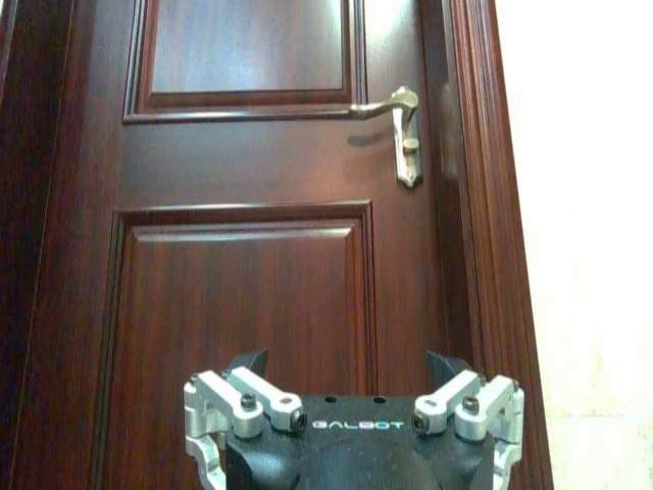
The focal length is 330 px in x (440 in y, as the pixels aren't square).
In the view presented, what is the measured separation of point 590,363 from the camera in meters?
0.431

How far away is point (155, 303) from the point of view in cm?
53.3

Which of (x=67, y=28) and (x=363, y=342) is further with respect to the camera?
(x=67, y=28)

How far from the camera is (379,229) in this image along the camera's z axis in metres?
0.560

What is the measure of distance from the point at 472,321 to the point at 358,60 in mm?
401

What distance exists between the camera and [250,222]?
55.9cm

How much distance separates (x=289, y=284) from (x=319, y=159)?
17.1cm

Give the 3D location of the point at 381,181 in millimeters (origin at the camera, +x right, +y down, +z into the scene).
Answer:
(83, -80, 576)

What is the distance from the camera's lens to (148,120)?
59.0 cm

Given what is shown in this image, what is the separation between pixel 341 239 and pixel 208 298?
0.748 feet

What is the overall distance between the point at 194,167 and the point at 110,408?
0.314m

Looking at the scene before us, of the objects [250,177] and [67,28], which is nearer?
[250,177]

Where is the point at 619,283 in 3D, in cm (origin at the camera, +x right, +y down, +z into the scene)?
(39.0, 4.2, 45.1)

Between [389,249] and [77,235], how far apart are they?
520 millimetres

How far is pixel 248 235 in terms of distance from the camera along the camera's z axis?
555mm

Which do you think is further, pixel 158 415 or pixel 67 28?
pixel 67 28

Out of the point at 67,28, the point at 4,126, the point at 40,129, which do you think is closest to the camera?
the point at 4,126

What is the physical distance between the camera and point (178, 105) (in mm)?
597

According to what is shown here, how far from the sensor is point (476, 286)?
1.481 feet

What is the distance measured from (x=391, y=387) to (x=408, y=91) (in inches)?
15.23

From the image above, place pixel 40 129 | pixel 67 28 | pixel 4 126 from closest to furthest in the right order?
pixel 4 126
pixel 40 129
pixel 67 28

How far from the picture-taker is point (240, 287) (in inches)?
21.28

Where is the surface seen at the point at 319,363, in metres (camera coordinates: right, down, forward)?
(-0.020, 0.143, 0.523)
